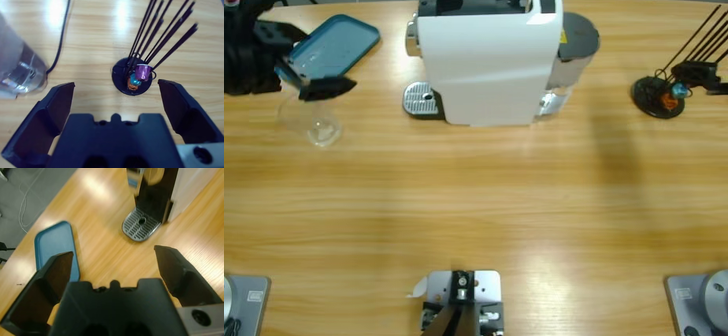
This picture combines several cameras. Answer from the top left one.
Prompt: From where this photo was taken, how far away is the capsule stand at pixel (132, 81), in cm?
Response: 22.2 centimeters

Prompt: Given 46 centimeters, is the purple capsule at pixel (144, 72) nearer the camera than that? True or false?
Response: True

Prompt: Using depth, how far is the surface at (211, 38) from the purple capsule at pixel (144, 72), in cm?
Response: 35.5 centimeters

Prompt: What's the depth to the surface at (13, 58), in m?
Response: 0.171 meters

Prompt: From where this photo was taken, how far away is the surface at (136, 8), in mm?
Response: 371 millimeters

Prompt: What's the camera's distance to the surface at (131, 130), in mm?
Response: 50 millimeters

